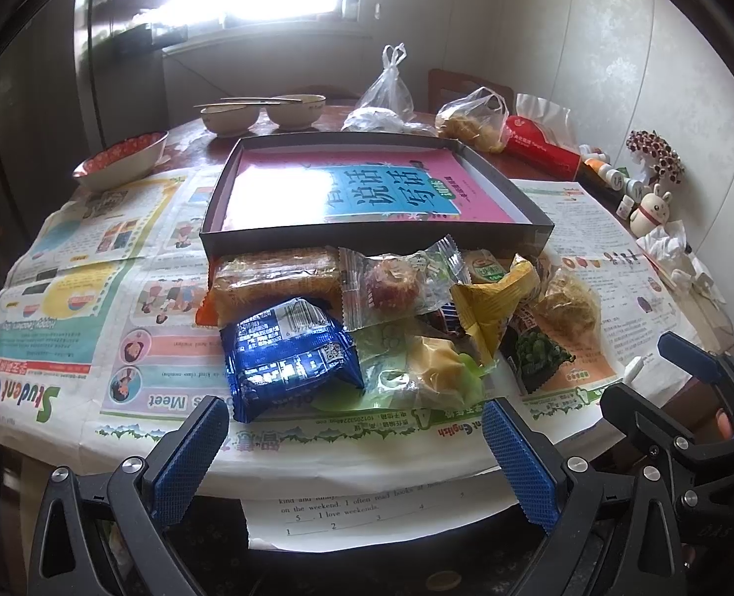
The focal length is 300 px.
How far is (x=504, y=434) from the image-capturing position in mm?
89

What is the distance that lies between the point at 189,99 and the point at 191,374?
4.639ft

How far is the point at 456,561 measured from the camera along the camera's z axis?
10.5 centimetres

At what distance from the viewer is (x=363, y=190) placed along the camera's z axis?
0.299 m

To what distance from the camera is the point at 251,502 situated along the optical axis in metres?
0.114

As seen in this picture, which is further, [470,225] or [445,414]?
[470,225]

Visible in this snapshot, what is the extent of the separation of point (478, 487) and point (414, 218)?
0.222m

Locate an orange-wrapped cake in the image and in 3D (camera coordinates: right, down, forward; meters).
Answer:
[276,280], at (-0.054, -0.011, 0.177)

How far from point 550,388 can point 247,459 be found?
18.7 centimetres

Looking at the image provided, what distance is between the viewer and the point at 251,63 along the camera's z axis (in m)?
0.954

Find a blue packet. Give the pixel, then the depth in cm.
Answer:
(286, 353), 14.6 cm

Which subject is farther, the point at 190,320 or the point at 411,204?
the point at 411,204

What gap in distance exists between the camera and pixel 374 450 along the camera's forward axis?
5.33 inches

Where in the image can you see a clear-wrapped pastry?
(394,284)

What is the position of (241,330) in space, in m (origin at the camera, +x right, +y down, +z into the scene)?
(-0.068, 0.017, 0.154)

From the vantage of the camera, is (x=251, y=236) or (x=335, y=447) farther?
(x=251, y=236)

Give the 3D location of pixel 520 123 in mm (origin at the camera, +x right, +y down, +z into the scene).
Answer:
(316, -361, 494)

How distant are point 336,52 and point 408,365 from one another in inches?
55.57

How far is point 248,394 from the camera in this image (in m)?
0.131

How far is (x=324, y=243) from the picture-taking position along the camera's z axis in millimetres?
208
